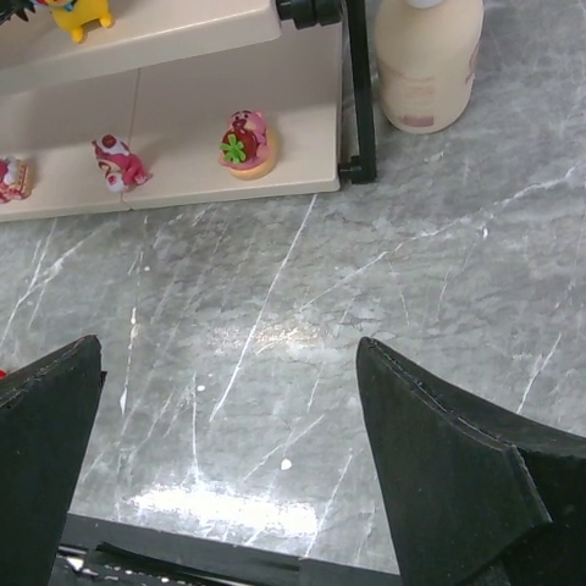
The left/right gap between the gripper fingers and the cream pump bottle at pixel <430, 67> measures 14.2 centimeters right.
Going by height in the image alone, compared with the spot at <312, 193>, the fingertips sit lower.
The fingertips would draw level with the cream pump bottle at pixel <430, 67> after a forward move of 27.5 centimeters.
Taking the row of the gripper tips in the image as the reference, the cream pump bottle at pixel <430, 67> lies above it.
